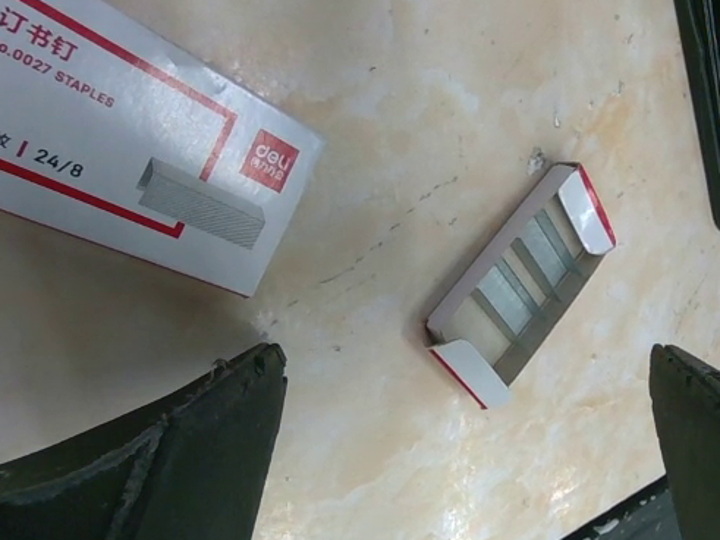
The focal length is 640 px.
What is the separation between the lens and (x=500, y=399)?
19.4 cm

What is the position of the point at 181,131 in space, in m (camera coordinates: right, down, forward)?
(-0.032, -0.025, 0.124)

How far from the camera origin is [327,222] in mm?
159

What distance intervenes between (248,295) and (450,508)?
0.119 metres

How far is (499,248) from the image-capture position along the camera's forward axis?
0.185 meters

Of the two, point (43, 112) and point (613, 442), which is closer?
point (43, 112)

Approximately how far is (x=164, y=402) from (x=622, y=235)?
0.580ft

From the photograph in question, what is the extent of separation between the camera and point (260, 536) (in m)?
0.174

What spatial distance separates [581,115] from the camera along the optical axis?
19.6 cm

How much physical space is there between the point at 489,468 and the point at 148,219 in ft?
0.492

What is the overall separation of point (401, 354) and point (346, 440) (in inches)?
1.13

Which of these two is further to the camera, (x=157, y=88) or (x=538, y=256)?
(x=538, y=256)

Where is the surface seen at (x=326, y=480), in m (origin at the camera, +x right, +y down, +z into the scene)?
(-0.009, 0.059, 0.181)

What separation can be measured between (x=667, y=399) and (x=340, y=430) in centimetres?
9.0

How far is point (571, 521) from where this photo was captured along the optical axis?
26.1 cm

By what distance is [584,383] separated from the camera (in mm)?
238

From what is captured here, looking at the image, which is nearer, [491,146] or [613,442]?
[491,146]

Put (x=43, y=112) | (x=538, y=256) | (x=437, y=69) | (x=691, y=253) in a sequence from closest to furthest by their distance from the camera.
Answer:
(x=43, y=112) → (x=437, y=69) → (x=538, y=256) → (x=691, y=253)

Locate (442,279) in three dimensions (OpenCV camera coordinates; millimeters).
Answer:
(24, 3, 184)

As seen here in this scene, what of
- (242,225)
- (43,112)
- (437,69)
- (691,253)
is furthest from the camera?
(691,253)

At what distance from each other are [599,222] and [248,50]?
12.4cm

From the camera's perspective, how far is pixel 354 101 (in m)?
0.154

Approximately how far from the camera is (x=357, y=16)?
148mm
